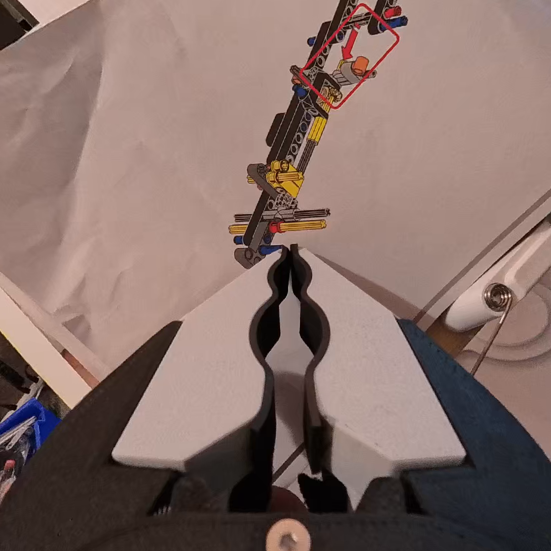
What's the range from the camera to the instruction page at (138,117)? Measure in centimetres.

14.7 cm

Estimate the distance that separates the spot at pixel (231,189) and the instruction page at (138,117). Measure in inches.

1.8 in

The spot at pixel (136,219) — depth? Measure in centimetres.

14.4 cm

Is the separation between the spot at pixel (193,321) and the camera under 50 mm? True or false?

false

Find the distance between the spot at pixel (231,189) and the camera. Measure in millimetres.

145 mm

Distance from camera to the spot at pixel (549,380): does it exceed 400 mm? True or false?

false

